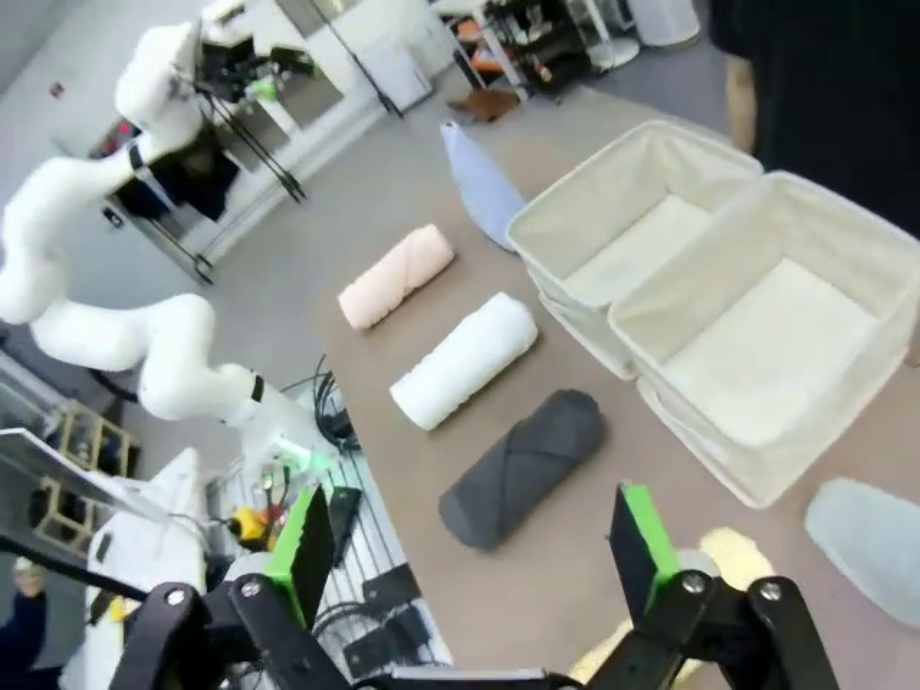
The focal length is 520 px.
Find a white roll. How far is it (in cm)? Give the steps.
Pixel: (496, 334)
Edges: (403, 412), (526, 308)
Size in the image = √((526 − 403)² + (412 − 308)²) = 161 px
True size ≈ 21.0 cm
Depth = focal length × true size / size in the image = 520 × 21.0 / 161 = 67.8 cm
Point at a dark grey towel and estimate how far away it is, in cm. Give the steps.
Pixel: (548, 444)
Edges: (455, 536), (592, 398)
Size in the image = √((592 − 455)² + (536 − 398)²) = 194 px
True size ≈ 21.0 cm
Depth = focal length × true size / size in the image = 520 × 21.0 / 194 = 56.3 cm
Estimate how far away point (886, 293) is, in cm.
42.1
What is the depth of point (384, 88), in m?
3.747
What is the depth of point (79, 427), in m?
2.714
